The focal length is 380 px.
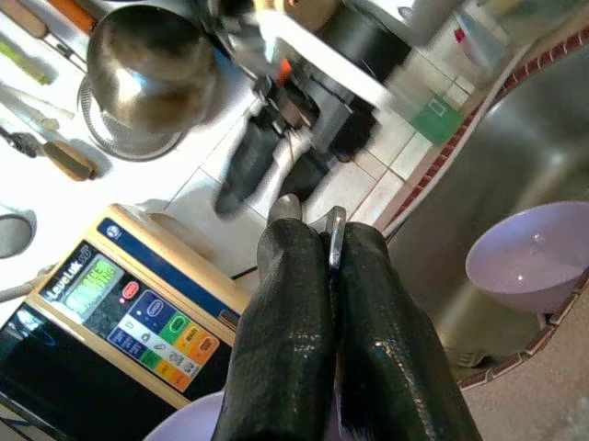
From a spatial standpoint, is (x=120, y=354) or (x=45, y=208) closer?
(x=120, y=354)

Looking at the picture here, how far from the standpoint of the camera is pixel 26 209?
0.542 metres

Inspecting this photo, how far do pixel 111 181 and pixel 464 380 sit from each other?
52.9 centimetres

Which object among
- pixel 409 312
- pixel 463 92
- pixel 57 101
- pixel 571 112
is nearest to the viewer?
pixel 409 312

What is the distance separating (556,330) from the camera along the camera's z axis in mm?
183

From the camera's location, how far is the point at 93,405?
0.383 metres

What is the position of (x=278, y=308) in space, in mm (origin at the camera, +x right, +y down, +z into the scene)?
(-3, 15, 63)

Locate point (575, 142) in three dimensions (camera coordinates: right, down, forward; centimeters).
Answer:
(36.6, -10.5, 48.3)

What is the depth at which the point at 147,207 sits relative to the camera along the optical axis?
0.558 metres

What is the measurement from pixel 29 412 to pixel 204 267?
224 millimetres

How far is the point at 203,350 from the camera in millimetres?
395

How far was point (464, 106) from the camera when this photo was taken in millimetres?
597

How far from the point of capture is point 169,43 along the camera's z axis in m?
0.453

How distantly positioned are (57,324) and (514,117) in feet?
2.016

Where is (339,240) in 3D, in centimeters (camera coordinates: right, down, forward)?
(0.9, 0.4, 8.3)

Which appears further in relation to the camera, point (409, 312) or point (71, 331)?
point (71, 331)

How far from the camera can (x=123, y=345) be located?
1.274ft

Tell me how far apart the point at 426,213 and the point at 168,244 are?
33.1cm

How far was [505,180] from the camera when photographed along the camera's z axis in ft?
1.672

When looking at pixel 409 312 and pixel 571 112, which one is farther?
pixel 571 112

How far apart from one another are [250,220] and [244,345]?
1.683 feet

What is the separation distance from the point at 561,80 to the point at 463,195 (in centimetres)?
17.7

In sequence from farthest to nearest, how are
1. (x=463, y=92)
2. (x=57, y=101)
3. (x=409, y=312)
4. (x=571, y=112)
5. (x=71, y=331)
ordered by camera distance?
(x=463, y=92) > (x=57, y=101) > (x=571, y=112) > (x=71, y=331) > (x=409, y=312)
